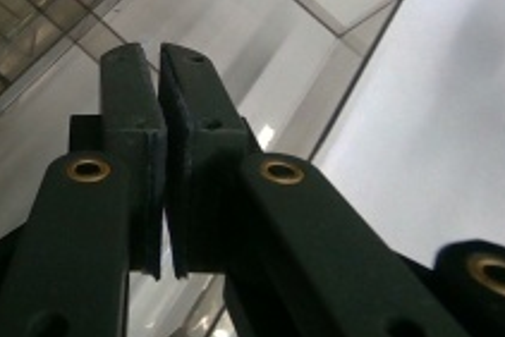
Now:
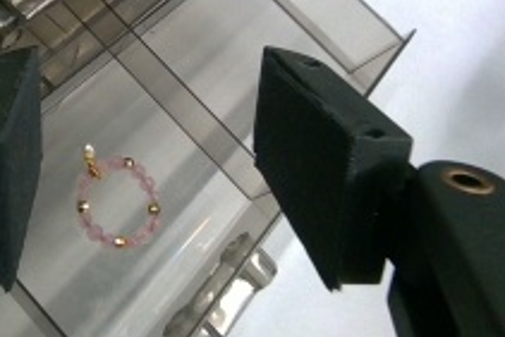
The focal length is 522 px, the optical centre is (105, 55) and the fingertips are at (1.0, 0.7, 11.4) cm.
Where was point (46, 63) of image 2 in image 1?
[1, 55]
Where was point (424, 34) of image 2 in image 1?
out of view
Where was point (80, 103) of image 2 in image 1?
[41, 98]
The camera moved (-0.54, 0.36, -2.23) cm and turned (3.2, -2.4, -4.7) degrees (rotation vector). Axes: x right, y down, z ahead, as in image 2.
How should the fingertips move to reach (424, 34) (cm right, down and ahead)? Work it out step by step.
Same point in image 1: out of view, so can't triangulate
Depth ≈ 26.7 cm
Right of the camera ≈ 16.5 cm
Down from the camera ≈ -1.1 cm
From the fingertips = (right, down, depth) - fingertips = (16.5, -1.1, 26.7) - (1.0, 0.7, 11.4) = (15.5, -1.8, 15.3) cm
Is that point where the fingertips would close? no
